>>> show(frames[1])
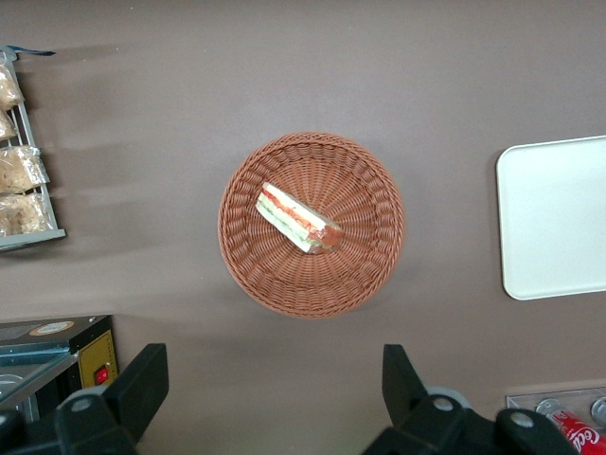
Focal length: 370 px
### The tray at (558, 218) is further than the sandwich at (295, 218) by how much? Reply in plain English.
It's 103 mm farther away.

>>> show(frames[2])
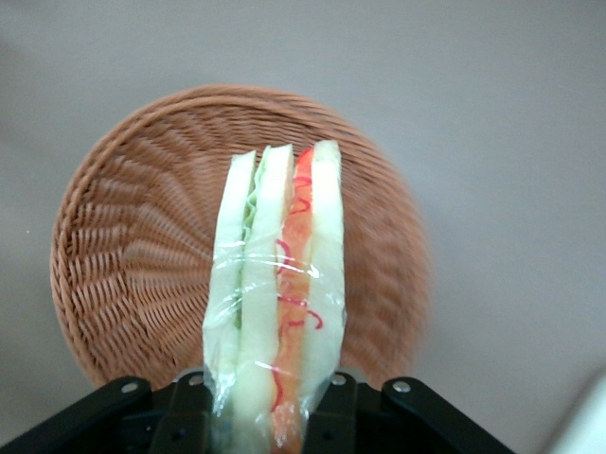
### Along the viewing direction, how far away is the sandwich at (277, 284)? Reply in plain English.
It's roughly 120 mm from the lens.

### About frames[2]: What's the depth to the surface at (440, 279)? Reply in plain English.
It's roughly 318 mm from the lens.

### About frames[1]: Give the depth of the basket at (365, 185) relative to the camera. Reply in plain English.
That's 600 mm.

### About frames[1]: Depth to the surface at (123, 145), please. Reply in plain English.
Close to 618 mm.

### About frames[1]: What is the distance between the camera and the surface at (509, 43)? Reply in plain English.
Roughly 599 mm.

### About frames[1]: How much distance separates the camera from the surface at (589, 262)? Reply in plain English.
Estimated at 634 mm.

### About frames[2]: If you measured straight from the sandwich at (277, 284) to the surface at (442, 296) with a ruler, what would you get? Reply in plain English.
Around 240 mm.

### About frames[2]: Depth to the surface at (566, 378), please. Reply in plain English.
Close to 320 mm.

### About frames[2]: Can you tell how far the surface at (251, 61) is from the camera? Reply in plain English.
Roughly 308 mm.

